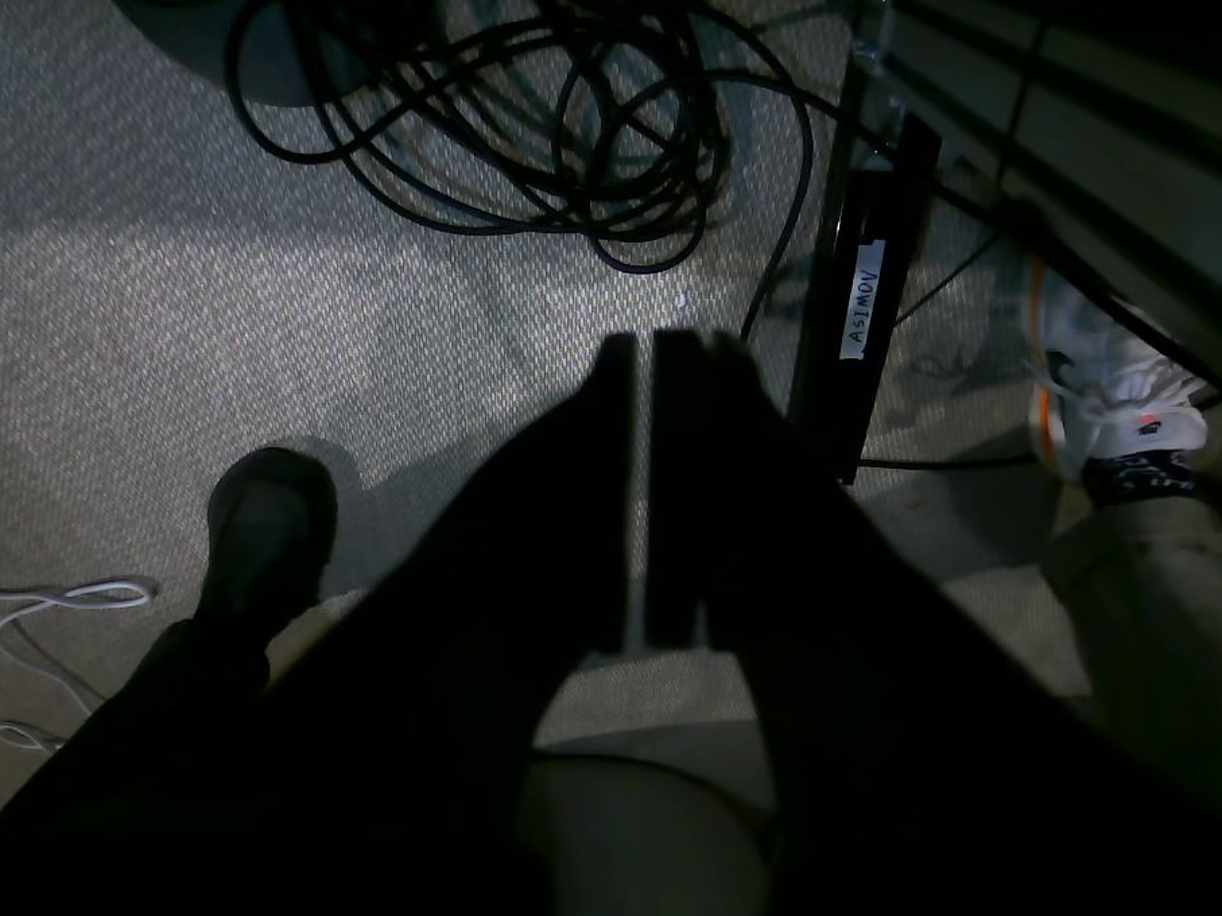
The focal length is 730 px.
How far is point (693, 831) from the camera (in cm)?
117.2
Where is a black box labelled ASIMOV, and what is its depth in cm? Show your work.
Pixel: (864, 311)
Endpoints: (808, 284), (900, 304)
Size in pixels = √((900 - 808)² + (304 - 284)²) = 94 px
Actual size ≈ 8.0 cm
Depth = focal length · actual size / size in pixels = 730 · 8.0 / 94 = 62.1 cm
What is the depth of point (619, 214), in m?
0.636
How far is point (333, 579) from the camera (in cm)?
90.6
